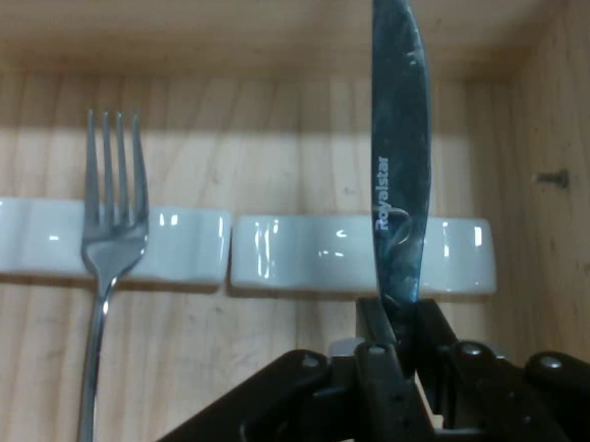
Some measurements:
* **the knife near column 397, row 161 camera range:** 17.7 cm
* **the steel fork near column 107, row 242 camera range:** 24.9 cm
* **the spot at pixel column 272, row 217 camera range:** 25.7 cm
* **the spot at pixel column 314, row 283 camera range:** 24.9 cm
* **the spot at pixel column 15, row 232 camera range:** 25.2 cm
* **the spot at pixel column 21, row 389 camera range:** 24.4 cm
* **the spot at pixel column 132, row 308 distance from viewpoint:** 25.4 cm
* **depth of the spot at pixel column 198, row 3:** 23.7 cm
